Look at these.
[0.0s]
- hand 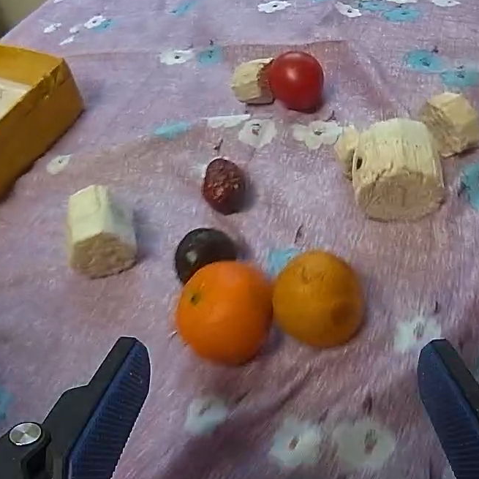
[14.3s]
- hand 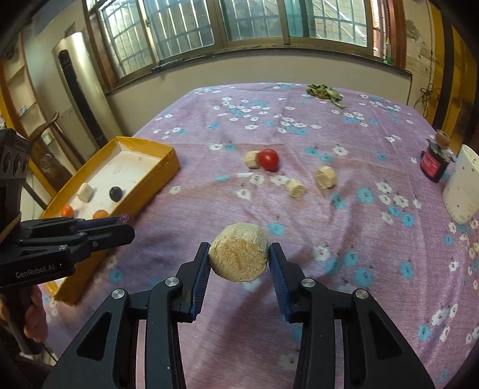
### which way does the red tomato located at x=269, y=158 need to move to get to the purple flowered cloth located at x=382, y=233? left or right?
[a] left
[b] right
b

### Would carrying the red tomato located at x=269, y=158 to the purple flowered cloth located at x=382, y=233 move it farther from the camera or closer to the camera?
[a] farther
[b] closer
b

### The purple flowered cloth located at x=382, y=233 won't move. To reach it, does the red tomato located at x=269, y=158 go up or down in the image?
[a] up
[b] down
b

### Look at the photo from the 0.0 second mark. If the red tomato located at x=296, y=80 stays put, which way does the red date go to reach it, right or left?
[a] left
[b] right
b

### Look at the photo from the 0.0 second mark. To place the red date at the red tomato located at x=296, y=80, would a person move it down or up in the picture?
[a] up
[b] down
a

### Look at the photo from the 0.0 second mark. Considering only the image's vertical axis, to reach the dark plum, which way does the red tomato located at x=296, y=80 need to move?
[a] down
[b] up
a

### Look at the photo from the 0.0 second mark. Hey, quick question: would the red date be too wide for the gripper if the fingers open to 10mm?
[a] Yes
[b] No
a

